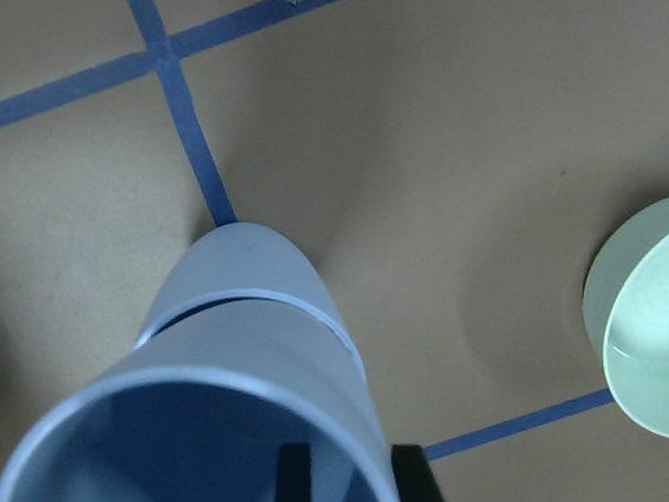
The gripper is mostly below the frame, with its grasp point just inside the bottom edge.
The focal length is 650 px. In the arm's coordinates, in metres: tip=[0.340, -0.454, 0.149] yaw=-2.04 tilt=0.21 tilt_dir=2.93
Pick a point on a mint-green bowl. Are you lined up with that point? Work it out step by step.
Mint-green bowl: at (665, 297)
Where the gripper would land: (310, 275)
Offset right in the image ≈ 0.175 m
Offset up in the image ≈ -0.020 m
Image right, in the arm's axes = (cos(yaw), sin(yaw)) = (cos(-2.04), sin(-2.04)) = (-0.452, -0.892)
Image up, in the arm's axes = (-sin(yaw), cos(yaw)) = (0.892, -0.452)
Move = offset right · image right + offset up · image up = 0.175 · (-0.452, -0.892) + (-0.020) · (0.892, -0.452) = (-0.097, -0.147) m
New position = tip + move = (0.340, -0.454) + (-0.097, -0.147) = (0.243, -0.601) m
Distance to move = √((-0.097)² + (-0.147)²) = 0.176 m
Lined up (within 0.02 m)? 0.176 ≥ 0.02, so no
